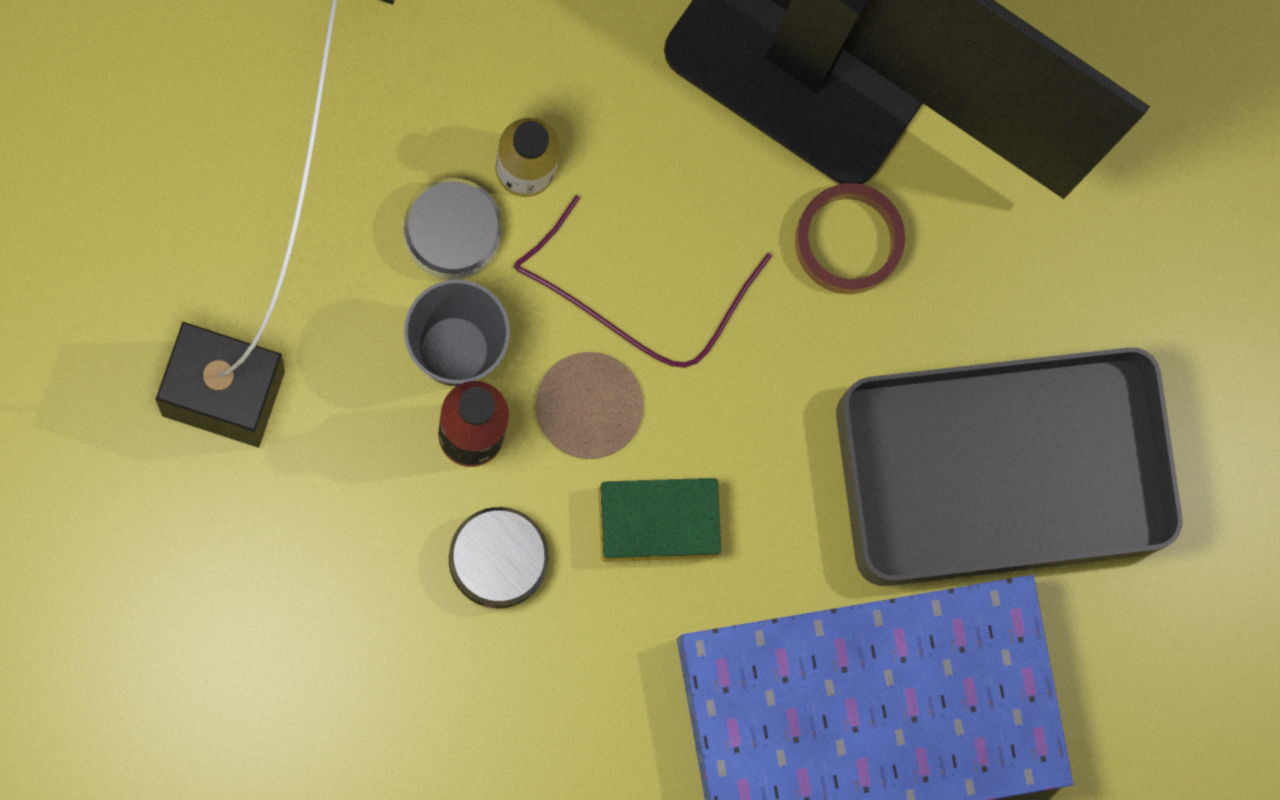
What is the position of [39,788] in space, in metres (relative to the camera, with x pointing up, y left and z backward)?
(-0.328, 0.507, -2.905)

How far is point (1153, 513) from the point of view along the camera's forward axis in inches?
118.50

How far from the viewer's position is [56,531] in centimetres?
293.8

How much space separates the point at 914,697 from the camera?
2.921 m

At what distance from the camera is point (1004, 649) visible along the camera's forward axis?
293.3 centimetres

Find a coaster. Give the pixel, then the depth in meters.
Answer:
(589, 405), 2.985 meters

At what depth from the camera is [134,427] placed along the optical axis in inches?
116.40

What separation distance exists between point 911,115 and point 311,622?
0.689 metres

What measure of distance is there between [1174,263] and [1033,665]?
391 millimetres

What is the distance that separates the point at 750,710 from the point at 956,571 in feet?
0.701

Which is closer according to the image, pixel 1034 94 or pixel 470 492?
pixel 1034 94

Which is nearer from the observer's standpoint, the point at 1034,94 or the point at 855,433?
the point at 1034,94

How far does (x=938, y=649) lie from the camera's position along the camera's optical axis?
2.929 metres

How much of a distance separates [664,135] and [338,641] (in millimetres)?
528

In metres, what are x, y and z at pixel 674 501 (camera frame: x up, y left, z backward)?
(-0.087, -0.030, -2.945)

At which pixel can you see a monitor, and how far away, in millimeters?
[893, 66], 2927 millimeters

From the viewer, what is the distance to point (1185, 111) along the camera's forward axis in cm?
307.0

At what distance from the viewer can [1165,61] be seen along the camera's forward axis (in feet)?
10.090
